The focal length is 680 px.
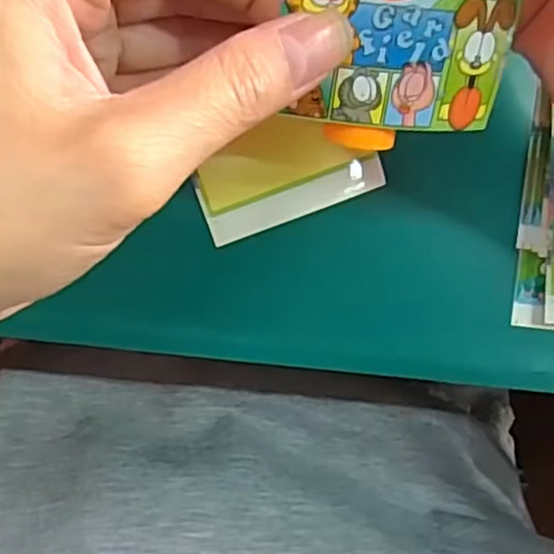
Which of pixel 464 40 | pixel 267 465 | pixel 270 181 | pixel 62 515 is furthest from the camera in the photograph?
pixel 267 465

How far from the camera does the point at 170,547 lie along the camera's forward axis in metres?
0.279

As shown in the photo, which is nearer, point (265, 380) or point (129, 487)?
point (129, 487)

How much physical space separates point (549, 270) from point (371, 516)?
147mm

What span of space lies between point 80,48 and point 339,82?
6.4cm

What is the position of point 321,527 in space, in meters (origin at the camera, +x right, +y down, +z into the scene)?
(0.019, 0.110, 0.303)

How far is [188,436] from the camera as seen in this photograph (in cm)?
32.9

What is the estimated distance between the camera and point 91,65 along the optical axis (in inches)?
5.63

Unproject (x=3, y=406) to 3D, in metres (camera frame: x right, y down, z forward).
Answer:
(-0.130, 0.061, 0.321)

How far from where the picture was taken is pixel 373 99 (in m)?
0.171

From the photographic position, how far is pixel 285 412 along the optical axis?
13.48 inches

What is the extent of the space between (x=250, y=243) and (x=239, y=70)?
9.8 cm

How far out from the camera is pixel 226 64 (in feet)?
0.469

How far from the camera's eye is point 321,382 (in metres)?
0.346

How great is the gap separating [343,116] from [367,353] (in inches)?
3.97

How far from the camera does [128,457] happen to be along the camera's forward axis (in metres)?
0.309

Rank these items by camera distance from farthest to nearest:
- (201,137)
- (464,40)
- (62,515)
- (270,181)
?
(62,515), (270,181), (464,40), (201,137)

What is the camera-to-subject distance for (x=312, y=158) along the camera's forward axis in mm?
233

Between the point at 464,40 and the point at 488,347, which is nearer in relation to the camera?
the point at 464,40

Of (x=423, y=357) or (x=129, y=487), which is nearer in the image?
(x=423, y=357)

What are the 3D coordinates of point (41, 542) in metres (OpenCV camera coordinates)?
(-0.095, 0.108, 0.276)

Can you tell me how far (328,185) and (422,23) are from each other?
0.079m

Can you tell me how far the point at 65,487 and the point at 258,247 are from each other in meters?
0.146
